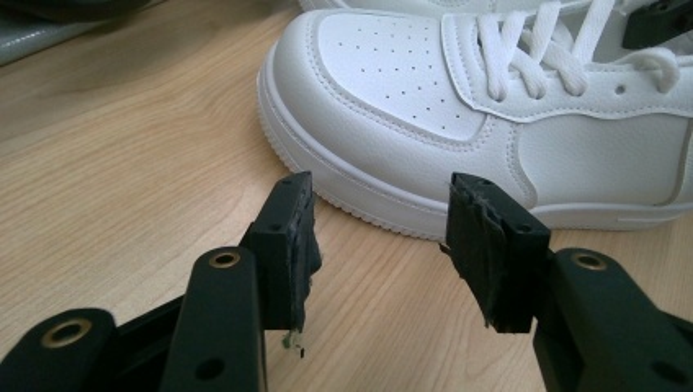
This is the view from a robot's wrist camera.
farthest of pixel 639,100 and pixel 674,288: pixel 674,288
farthest of pixel 579,361 and pixel 427,61: pixel 427,61
farthest of pixel 309,121 and pixel 553,276: pixel 309,121
sensor-to-pixel 397,253 distance: 17 cm
